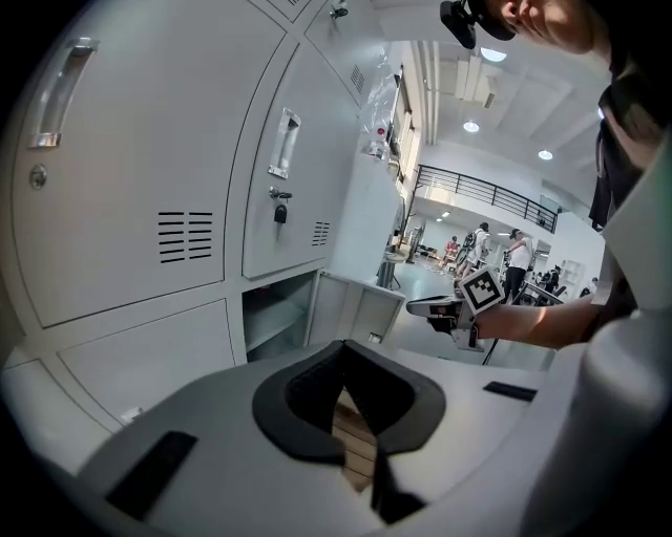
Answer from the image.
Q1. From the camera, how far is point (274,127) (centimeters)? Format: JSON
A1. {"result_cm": 17.8}

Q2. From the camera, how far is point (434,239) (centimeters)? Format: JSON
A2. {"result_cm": 459.4}

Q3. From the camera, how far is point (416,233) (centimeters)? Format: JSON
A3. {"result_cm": 454.9}

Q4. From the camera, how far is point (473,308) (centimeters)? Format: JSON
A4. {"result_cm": 22.4}

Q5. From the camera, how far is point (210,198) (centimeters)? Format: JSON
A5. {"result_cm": 15.8}

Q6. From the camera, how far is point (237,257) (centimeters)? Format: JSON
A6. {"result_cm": 22.4}

